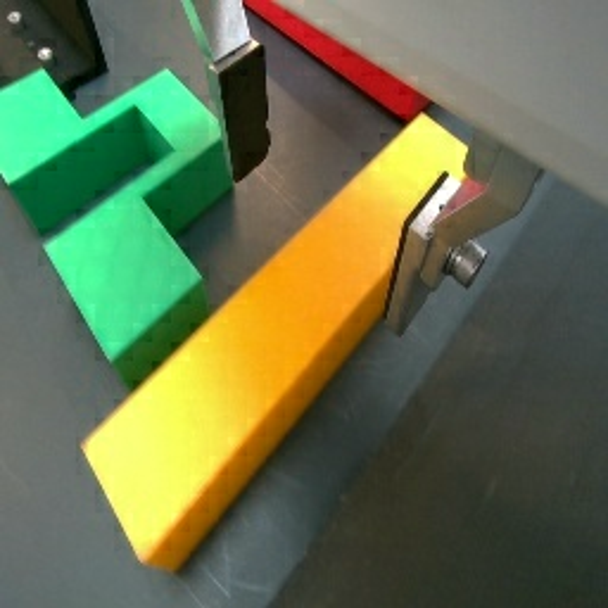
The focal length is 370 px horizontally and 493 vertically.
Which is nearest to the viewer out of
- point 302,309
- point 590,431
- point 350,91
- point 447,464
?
point 590,431

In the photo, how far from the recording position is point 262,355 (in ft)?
0.457

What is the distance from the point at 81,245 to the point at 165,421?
8.2cm

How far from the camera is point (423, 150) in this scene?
0.189 meters

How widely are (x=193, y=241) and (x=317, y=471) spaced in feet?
0.380

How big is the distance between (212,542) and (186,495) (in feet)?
0.121

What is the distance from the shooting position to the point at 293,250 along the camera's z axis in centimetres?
16.0

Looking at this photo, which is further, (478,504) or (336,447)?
(336,447)

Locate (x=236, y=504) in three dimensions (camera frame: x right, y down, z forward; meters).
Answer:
(-0.025, 0.062, 0.151)

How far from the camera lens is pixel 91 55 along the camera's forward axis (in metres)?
0.262

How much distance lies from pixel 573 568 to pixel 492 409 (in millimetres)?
49

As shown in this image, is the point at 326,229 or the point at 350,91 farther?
the point at 350,91

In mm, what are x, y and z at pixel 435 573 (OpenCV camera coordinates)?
(39, 57, 103)

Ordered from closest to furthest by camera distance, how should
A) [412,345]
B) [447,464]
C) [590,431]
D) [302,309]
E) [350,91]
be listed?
1. [590,431]
2. [447,464]
3. [302,309]
4. [412,345]
5. [350,91]

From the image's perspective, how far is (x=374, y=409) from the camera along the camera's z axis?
170mm

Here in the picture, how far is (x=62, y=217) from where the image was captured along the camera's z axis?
0.210m

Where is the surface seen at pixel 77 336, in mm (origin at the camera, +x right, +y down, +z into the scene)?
(-109, 12, 182)

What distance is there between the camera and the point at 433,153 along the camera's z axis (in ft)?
0.618

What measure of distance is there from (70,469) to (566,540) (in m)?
0.176

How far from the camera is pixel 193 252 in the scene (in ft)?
0.672

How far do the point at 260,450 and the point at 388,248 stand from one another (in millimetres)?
84

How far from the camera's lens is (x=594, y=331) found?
0.424 feet

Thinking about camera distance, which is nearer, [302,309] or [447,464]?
[447,464]
